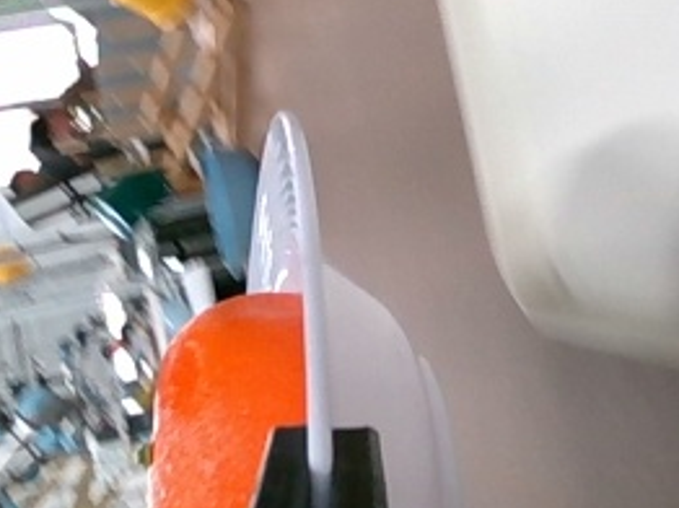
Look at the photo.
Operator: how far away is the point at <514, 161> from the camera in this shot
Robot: 407 mm
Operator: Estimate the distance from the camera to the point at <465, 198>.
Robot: 493 mm
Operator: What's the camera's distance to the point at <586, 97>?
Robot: 339 mm
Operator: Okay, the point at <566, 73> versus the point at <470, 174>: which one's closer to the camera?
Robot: The point at <566, 73>
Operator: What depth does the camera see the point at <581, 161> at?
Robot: 353 mm
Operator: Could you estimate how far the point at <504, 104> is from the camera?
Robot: 405 mm
